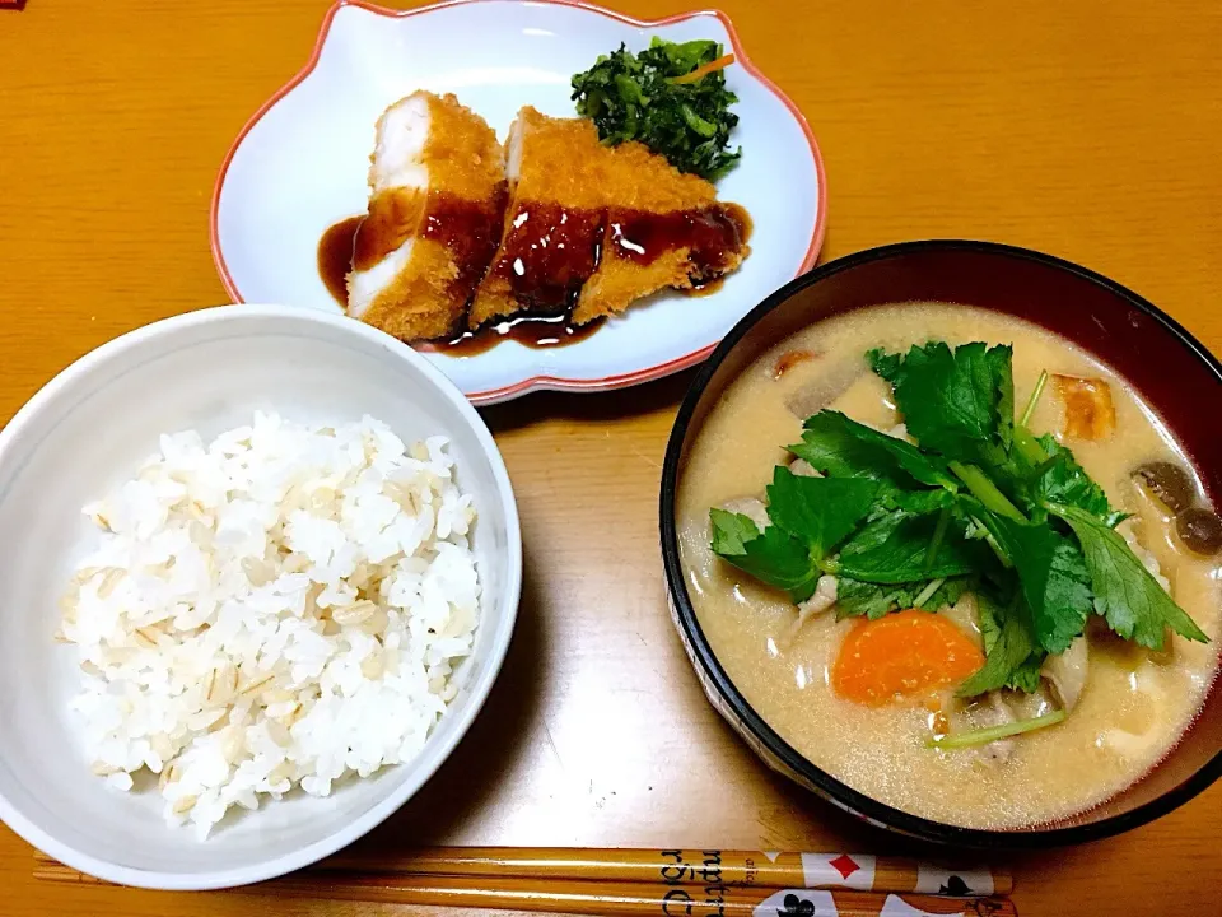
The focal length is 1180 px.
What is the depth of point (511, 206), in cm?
34.4
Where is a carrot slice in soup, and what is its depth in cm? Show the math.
Position in the image: (903, 657)
Endpoints: (831, 671), (974, 643)
Size in pixels = sqrt((974 - 831)^2 + (671 - 643)^2) = 146 px
True size: about 3.1 cm
Depth = focal length * true size / size in pixels = 1180 * 3.1 / 146 = 25.1 cm
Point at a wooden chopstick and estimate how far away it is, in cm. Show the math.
Position in the image: (680, 867)
Endpoints: (313, 867), (1011, 878)
Size in pixels = sqrt((1011 - 313)^2 + (878 - 867)^2) = 698 px
True size: about 15.7 cm
Depth = focal length * true size / size in pixels = 1180 * 15.7 / 698 = 26.5 cm
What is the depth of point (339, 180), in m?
0.365
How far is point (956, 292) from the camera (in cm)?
27.9
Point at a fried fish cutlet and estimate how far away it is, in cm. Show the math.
Position in the image: (601, 224)
Endpoints: (507, 224), (749, 224)
Size in pixels = 749 - 507 = 242 px
True size: about 7.0 cm
Depth = focal length * true size / size in pixels = 1180 * 7.0 / 242 = 34.1 cm
